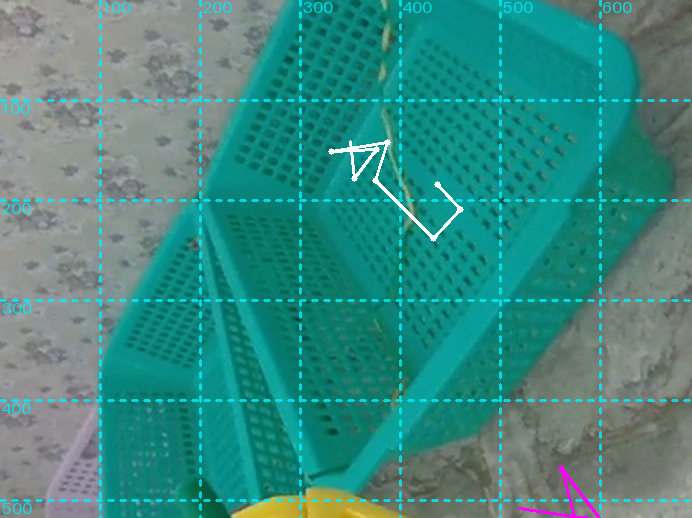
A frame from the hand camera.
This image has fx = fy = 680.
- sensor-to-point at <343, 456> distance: 37.6 centimetres
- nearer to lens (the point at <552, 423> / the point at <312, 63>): the point at <552, 423>
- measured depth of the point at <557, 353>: 38.7 centimetres
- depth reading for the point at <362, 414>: 41.4 centimetres
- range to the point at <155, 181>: 62.0 centimetres
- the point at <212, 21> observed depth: 54.1 centimetres
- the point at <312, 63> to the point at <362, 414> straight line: 29.6 centimetres
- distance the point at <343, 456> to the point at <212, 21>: 35.9 centimetres
